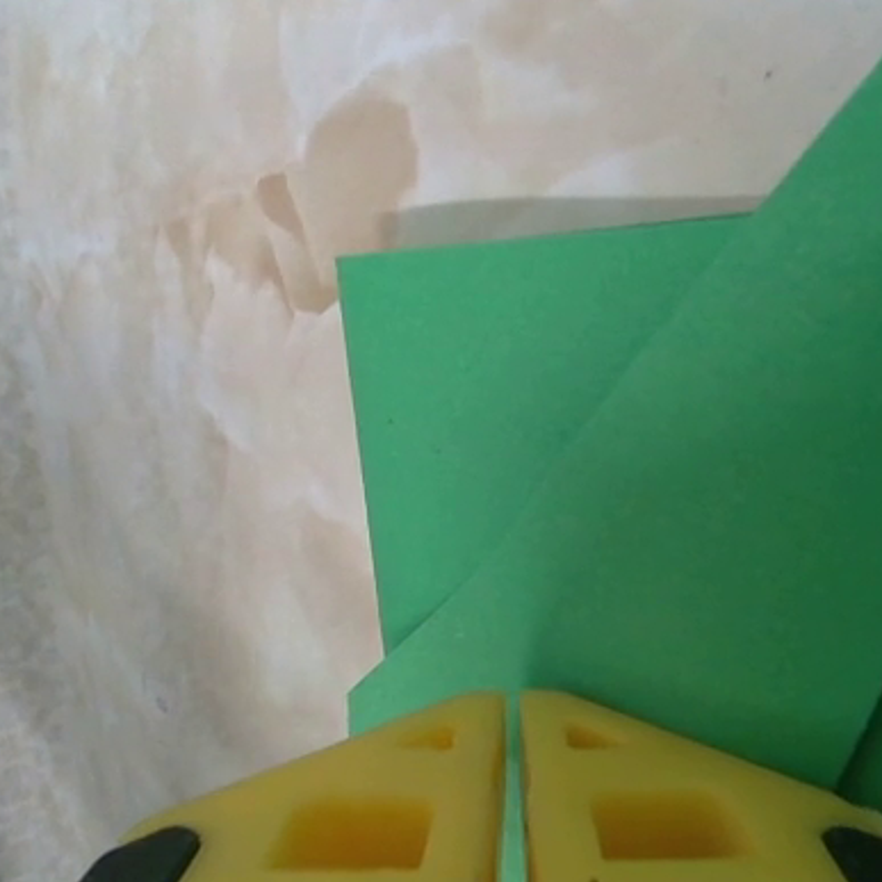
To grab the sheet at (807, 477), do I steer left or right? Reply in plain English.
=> With the gripper as reference, the sheet at (807, 477) sits to the right.
